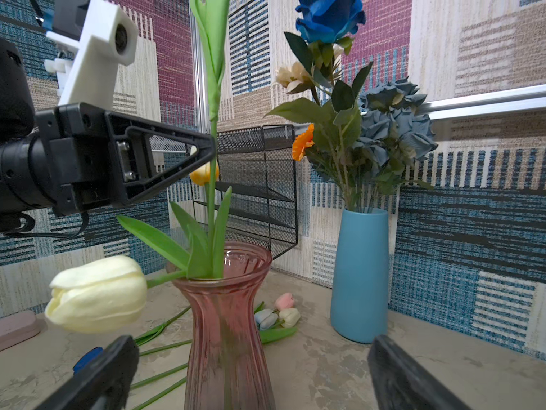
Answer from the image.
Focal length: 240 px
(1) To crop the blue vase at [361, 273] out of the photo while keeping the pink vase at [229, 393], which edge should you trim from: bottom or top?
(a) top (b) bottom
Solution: (a)
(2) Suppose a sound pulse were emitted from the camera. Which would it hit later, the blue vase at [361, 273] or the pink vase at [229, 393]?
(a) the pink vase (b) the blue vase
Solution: (b)
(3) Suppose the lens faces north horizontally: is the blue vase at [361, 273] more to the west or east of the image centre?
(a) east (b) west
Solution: (a)
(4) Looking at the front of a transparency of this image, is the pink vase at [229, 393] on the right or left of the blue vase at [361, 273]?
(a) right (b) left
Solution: (b)
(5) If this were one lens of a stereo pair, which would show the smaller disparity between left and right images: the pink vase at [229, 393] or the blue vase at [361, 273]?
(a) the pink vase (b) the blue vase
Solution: (b)
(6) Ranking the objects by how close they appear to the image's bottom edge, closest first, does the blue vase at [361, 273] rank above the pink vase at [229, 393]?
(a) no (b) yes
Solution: (a)
